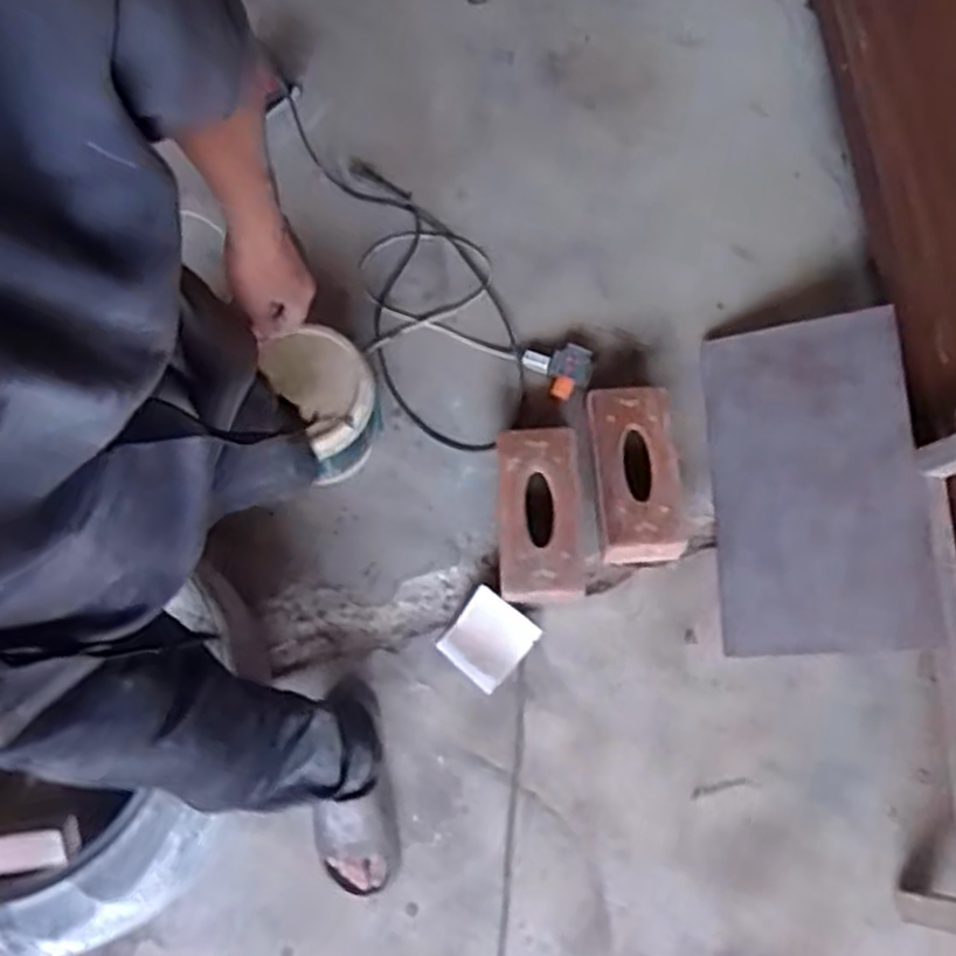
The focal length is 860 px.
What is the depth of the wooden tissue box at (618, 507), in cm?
136.4
